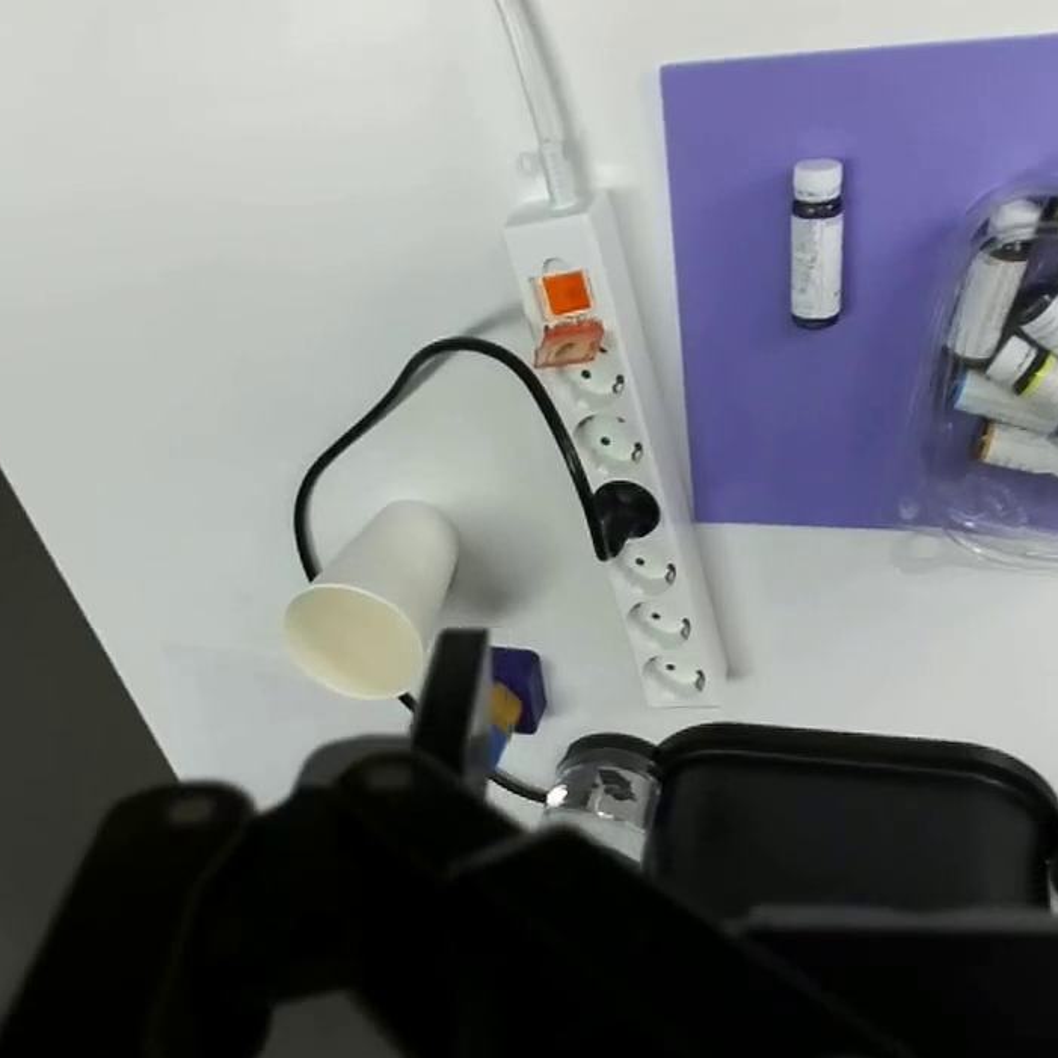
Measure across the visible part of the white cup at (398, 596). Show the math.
Physical span ≈ 13.0 cm
Opposite edges: (316, 681), (458, 535)
Span in pixels = √((458 - 316)² + (681 - 535)²) = 204 px
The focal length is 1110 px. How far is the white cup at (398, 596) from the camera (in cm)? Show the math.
Depth = focal length · physical span / span in pixels = 1110 · 13.0 / 204 = 70.7 cm
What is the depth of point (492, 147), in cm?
56.1
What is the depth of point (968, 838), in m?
0.696
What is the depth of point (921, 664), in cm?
70.2
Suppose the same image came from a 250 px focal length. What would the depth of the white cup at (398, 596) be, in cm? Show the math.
Depth = focal length · physical span / span in pixels = 250 · 13.0 / 204 = 15.9 cm
